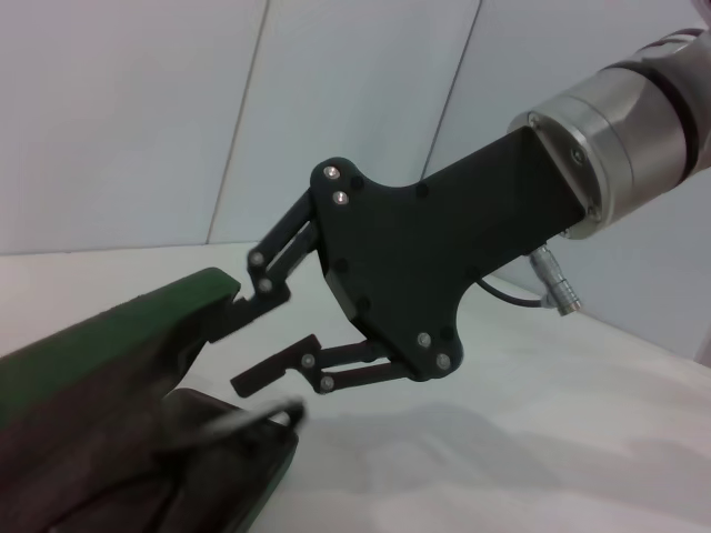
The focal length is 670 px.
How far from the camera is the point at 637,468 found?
17.41 inches

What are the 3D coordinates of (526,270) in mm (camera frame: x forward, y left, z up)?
(843, -221, -1)

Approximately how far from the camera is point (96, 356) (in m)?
0.198

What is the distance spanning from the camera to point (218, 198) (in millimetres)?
583

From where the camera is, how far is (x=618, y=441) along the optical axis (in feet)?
1.554

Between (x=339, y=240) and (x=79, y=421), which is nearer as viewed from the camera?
(x=79, y=421)

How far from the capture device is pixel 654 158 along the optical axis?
0.839 feet

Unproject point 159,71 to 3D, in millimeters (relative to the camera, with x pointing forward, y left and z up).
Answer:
(480, 133, 140)

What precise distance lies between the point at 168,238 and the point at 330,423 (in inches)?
10.02

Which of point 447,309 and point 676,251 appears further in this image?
point 676,251

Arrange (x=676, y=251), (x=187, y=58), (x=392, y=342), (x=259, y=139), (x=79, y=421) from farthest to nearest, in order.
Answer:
(x=676, y=251), (x=259, y=139), (x=187, y=58), (x=392, y=342), (x=79, y=421)

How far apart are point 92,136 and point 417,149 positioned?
0.478m

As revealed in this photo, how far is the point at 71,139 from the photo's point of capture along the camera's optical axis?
44.4 cm

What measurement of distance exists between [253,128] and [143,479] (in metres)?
0.381

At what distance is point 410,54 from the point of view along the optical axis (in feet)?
2.465

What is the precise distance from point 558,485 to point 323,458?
143mm

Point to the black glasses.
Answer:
(282,413)

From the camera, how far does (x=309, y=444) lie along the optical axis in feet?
1.123
